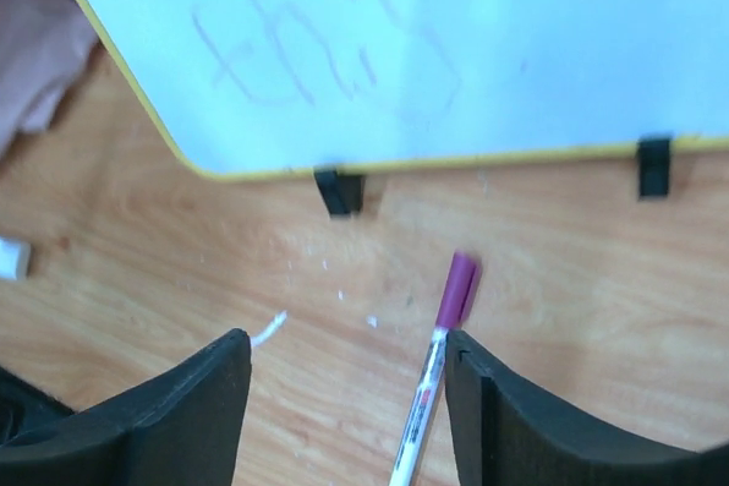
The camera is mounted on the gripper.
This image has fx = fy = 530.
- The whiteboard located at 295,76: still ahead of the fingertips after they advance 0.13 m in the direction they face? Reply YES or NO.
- YES.
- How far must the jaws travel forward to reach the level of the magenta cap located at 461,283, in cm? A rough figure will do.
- 9 cm.
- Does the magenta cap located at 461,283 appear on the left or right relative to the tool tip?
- Right.
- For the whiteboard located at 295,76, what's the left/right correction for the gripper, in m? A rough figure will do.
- Left 0.03 m.
